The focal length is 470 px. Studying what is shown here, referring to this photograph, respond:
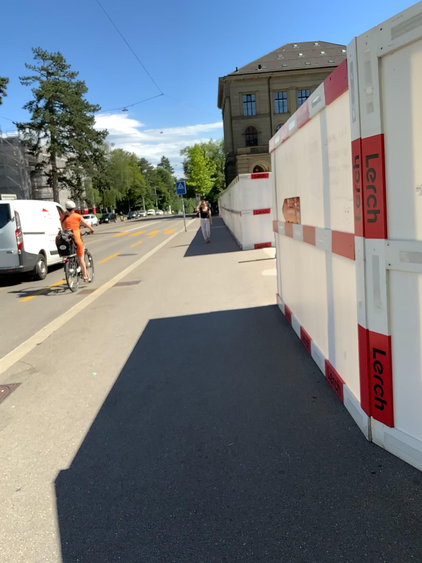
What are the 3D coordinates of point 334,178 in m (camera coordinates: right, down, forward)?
(0.78, -0.65, 3.03)

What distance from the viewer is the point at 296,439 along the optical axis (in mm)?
2721

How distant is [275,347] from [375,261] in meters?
2.22

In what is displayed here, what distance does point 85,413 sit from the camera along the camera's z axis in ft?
11.2

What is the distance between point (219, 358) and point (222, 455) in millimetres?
1690

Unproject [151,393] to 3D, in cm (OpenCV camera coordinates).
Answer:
(-46, 87, 362)

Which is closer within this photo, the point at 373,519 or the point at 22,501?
the point at 373,519

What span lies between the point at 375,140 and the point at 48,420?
9.02 ft

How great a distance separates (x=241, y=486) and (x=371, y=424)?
83 cm

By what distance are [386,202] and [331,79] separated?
1038mm

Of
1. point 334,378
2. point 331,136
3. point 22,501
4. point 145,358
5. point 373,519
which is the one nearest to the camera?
point 373,519

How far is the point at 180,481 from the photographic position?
95.0 inches

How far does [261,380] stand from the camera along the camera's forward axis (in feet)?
12.1

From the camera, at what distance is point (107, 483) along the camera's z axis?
246 cm

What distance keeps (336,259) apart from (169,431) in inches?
60.0

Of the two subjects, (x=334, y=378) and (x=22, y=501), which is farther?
(x=334, y=378)

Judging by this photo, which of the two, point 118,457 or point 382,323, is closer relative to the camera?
point 382,323

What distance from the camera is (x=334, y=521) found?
2023 millimetres

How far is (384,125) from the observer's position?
7.38 ft

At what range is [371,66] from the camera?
2.26 m

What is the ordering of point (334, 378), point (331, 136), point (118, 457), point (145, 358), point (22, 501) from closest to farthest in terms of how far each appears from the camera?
point (22, 501) < point (118, 457) < point (331, 136) < point (334, 378) < point (145, 358)

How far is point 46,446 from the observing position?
2934 mm

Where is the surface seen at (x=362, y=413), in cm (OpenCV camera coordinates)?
(88, 78, 274)
